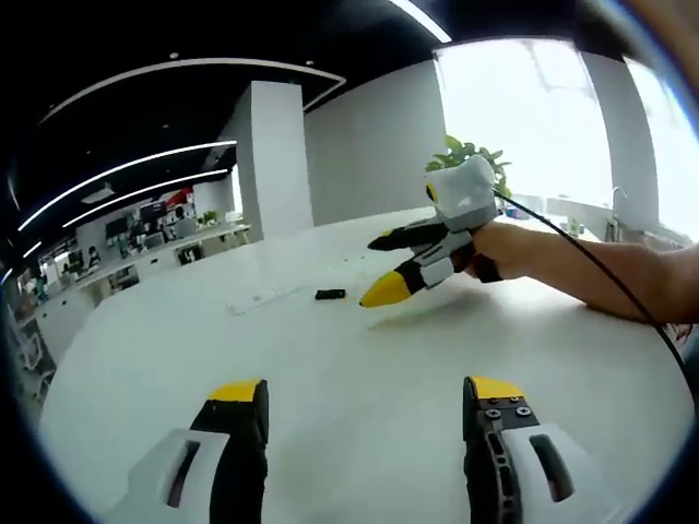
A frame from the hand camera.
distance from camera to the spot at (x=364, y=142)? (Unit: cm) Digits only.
267.8

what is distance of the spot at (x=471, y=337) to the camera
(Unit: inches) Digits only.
7.9

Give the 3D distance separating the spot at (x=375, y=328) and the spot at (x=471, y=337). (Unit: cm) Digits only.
10.0

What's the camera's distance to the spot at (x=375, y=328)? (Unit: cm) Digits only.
24.1

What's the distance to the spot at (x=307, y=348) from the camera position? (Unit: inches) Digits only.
8.5

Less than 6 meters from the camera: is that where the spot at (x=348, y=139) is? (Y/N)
Y

